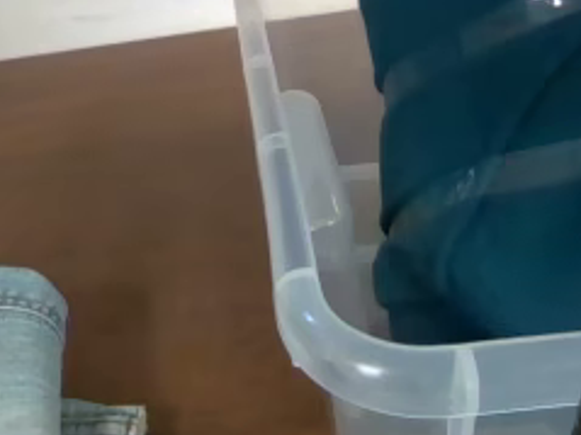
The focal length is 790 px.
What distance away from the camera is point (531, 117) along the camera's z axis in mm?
261

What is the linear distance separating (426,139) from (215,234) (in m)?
0.159

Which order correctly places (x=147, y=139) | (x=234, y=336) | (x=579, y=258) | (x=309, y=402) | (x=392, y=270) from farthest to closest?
(x=147, y=139) > (x=234, y=336) > (x=309, y=402) > (x=392, y=270) > (x=579, y=258)

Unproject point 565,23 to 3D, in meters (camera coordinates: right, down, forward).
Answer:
(0.086, -0.062, 0.255)

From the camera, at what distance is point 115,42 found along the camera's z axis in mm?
598

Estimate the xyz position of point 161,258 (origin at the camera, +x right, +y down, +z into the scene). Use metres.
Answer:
(-0.064, 0.020, 0.391)

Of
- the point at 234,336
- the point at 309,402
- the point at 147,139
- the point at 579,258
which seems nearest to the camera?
the point at 579,258

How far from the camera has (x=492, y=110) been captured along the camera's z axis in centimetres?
26.4

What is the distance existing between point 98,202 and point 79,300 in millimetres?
79

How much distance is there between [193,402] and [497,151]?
0.500 feet

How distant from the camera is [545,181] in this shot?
10.29 inches

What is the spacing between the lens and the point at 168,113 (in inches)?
20.04

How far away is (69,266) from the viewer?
15.30 inches

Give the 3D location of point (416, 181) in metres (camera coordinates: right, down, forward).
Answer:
(0.042, -0.013, 0.275)

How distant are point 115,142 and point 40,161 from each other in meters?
0.048

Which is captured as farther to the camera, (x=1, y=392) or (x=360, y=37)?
(x=360, y=37)

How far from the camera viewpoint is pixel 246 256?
39.0cm

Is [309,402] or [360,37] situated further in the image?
[360,37]

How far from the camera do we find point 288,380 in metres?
0.327

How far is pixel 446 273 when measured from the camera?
25.9 cm

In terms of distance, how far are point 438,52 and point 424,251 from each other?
6.9 centimetres

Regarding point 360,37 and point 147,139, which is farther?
point 147,139

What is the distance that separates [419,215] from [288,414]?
0.323ft
